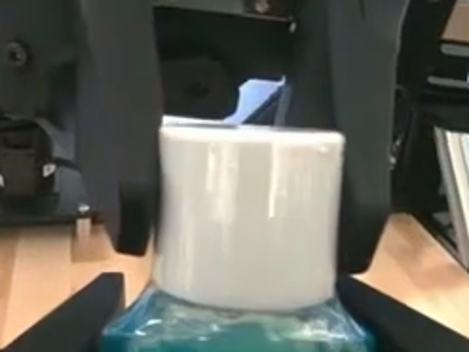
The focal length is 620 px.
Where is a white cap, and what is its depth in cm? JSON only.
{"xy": [245, 238], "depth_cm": 7.3}
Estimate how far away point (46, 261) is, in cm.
48.5
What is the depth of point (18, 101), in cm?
13.4
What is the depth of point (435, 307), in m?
0.451
